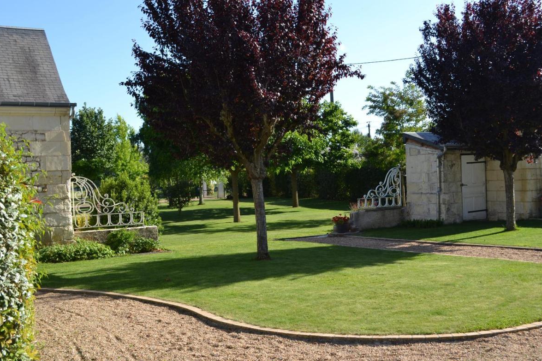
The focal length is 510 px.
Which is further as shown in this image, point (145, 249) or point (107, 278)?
point (145, 249)

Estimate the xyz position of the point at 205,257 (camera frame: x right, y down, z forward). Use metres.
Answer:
(-1.47, 1.73, 11.43)

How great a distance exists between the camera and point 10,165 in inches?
148

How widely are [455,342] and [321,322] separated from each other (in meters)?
1.46

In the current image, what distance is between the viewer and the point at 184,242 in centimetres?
1584

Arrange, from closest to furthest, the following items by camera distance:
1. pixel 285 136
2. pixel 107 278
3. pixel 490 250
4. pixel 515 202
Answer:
pixel 107 278, pixel 490 250, pixel 515 202, pixel 285 136

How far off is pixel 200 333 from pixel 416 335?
2.33m

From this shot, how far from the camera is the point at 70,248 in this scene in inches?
459

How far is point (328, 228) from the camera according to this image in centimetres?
1890

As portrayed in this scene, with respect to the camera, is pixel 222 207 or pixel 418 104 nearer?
pixel 418 104

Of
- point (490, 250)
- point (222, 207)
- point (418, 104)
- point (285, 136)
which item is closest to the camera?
point (490, 250)

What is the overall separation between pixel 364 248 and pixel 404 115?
15.5 metres

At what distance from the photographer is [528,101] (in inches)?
519

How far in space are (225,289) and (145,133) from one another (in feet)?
64.6

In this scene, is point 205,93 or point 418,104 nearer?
point 205,93

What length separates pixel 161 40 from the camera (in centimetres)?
1046

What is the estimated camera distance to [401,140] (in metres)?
25.6

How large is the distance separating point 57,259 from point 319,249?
19.9 ft

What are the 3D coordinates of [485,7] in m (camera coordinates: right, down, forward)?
(5.86, -4.72, 13.87)

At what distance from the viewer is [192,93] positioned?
10001 mm

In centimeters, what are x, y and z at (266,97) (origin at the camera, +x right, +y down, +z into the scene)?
(-8, -154, 940)

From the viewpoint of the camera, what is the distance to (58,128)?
11.9 m

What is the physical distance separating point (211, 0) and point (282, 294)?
5870 millimetres
